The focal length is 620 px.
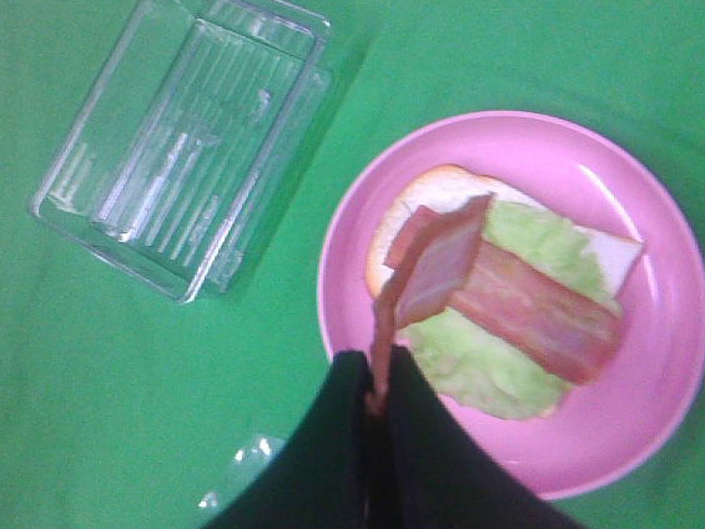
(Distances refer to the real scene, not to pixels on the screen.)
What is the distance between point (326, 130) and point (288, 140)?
0.087 ft

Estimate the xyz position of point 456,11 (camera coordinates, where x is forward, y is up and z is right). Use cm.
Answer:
(40.4, 16.6, 6.8)

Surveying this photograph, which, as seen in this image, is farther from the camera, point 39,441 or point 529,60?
point 39,441

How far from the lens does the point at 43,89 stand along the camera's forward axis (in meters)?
0.474

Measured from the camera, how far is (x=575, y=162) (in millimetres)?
359

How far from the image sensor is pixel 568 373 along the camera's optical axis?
32.5cm

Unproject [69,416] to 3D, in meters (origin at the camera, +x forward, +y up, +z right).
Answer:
(0.431, -0.101, -0.190)

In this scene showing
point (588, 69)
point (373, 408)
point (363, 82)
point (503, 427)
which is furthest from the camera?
point (363, 82)

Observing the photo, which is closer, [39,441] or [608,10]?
[608,10]

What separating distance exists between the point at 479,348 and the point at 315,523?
0.938 feet

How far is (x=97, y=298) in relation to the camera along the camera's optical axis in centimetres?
43.8

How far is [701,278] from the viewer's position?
0.318m

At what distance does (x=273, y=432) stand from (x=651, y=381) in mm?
219

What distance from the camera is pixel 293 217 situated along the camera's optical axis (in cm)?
41.0

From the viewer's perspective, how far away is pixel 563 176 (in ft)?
1.192

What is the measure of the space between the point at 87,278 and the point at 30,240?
0.058 m

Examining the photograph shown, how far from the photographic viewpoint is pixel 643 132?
0.365 metres

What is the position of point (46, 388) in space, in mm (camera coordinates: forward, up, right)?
(438, -84, -209)

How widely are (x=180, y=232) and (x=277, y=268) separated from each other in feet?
0.249

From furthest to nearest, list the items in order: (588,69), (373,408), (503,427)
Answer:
(588,69)
(503,427)
(373,408)

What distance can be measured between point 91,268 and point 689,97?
0.401m

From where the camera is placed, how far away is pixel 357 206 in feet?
1.234

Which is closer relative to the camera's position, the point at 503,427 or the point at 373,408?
the point at 373,408
